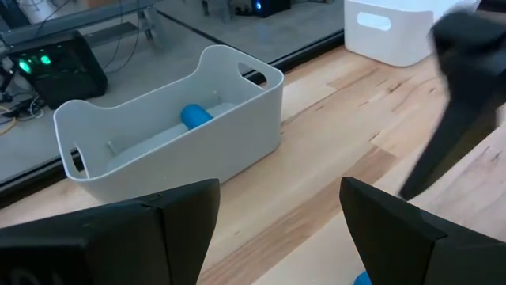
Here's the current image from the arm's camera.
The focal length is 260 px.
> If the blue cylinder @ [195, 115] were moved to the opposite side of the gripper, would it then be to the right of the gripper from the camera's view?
yes
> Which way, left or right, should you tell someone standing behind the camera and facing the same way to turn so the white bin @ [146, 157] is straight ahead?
left
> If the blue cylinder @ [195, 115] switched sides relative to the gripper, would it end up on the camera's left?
no
